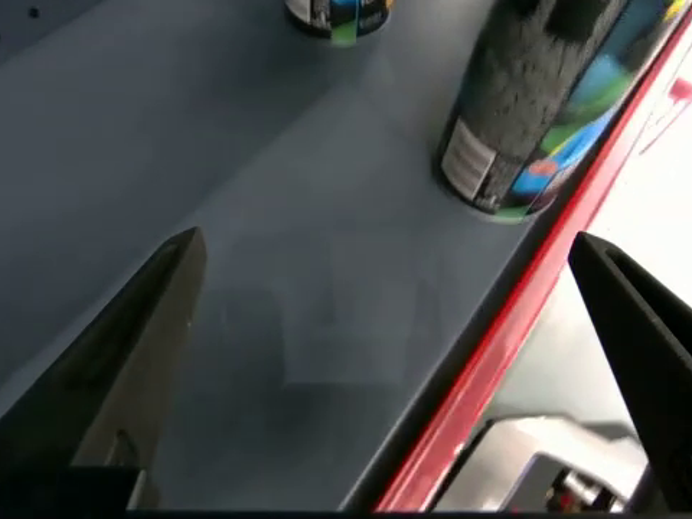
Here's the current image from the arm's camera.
Question: Depth reading at the can at (528, 116) in cm?
Answer: About 17.9 centimeters.

Question: Where along the depth axis is the surface at (587, 369), counting from the camera in cm?
Answer: About 119.8 centimeters.

Question: From the camera's point of view, is the surface at (529, 166) more than 12 centimeters away?
Answer: Yes.

Question: The surface at (278, 81) is how far from the camera in cm?
Answer: About 27.5 centimeters.

Question: Figure out the depth difference between the surface at (193, 420) and the closer surface at (607, 88)
Report lengths in cm.
Answer: About 2.8 centimeters.

Question: How far does the camera sit from the surface at (434, 160) in cm?
Answer: About 25.1 centimeters.

